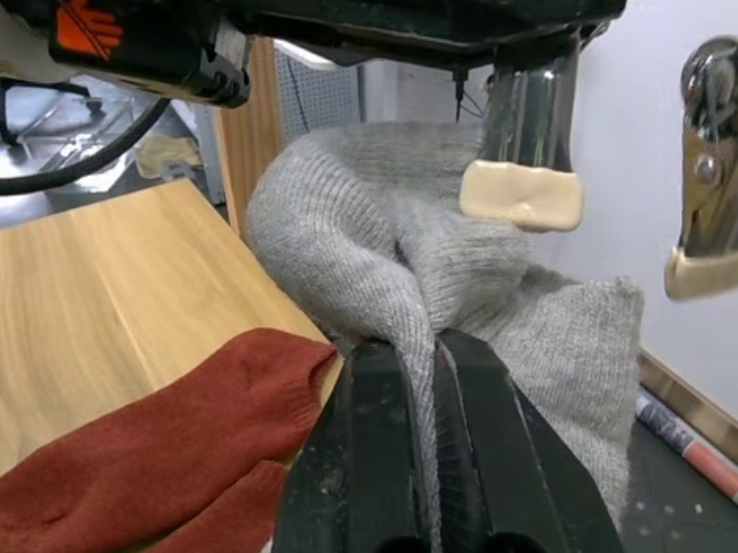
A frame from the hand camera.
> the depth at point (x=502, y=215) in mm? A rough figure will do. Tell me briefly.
The scene depth at point (x=502, y=215) is 114 mm.
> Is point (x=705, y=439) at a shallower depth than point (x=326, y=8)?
Nope
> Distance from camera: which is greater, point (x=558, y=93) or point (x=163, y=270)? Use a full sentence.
Of point (x=558, y=93) and point (x=163, y=270), the one sitting further away is point (x=163, y=270).
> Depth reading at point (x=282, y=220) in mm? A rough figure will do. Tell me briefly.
The image puts point (x=282, y=220) at a depth of 106 mm.
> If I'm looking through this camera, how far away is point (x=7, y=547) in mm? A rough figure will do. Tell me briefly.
The z-distance from the camera to point (x=7, y=547) is 269 mm.
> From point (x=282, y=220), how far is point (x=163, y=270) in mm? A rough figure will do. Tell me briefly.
Point (x=282, y=220) and point (x=163, y=270) sit about 391 mm from each other.
